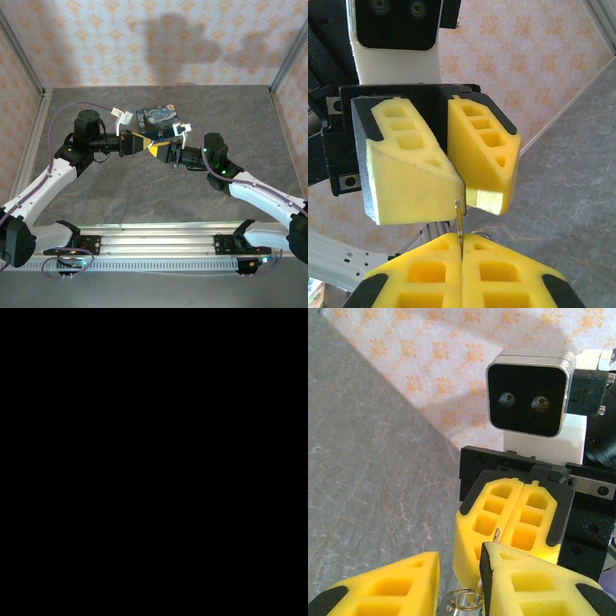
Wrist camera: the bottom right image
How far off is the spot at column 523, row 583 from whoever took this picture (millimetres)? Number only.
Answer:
73
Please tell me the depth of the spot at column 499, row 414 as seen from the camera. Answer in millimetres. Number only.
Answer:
148
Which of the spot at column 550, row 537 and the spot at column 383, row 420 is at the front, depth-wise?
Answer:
spot at column 550, row 537
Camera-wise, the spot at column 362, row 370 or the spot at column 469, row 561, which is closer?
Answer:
spot at column 469, row 561
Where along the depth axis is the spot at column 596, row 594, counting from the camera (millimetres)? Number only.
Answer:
59
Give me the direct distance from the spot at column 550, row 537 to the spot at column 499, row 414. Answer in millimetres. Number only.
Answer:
73
